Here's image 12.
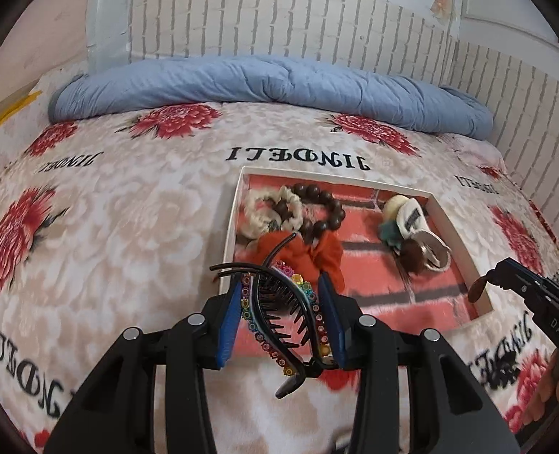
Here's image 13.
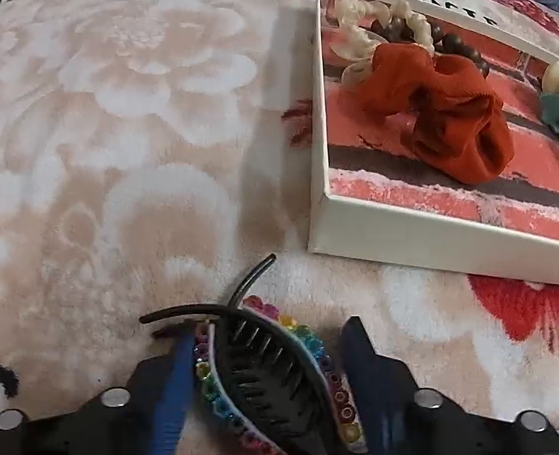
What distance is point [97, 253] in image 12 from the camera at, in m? around 0.201 m
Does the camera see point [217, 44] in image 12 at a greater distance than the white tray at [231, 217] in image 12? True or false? true
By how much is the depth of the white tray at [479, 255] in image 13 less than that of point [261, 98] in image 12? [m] 0.494 m
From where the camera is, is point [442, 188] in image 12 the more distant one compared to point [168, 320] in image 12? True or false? true
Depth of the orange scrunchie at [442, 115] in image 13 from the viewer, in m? around 0.151 m
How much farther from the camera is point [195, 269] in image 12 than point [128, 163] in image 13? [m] 0.058 m
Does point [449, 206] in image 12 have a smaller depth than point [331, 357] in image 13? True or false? false
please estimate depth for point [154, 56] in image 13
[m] around 0.211 m
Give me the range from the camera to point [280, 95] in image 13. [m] around 0.197 m
